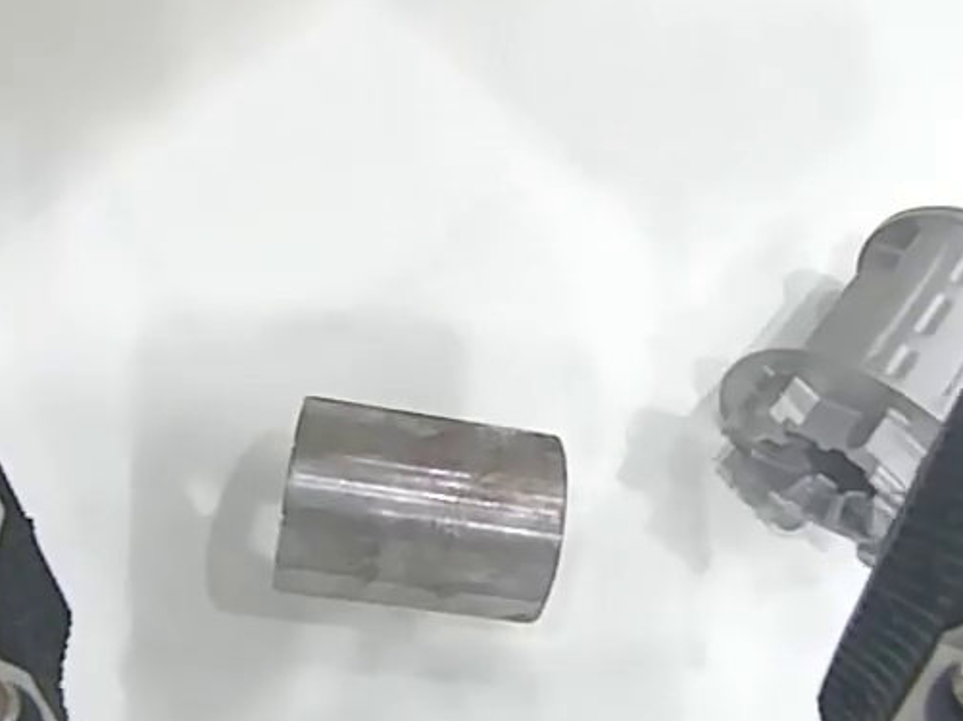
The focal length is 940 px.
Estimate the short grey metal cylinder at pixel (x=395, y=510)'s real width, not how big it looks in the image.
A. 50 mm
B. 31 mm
A.
